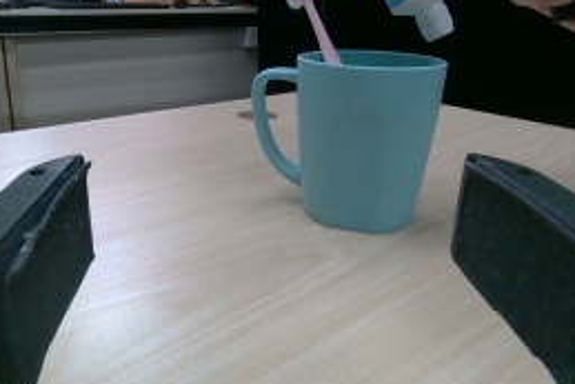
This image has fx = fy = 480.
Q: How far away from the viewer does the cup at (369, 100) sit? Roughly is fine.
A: Maybe 26 cm.
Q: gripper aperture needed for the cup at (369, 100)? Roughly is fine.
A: The cup at (369, 100): about 11 cm.
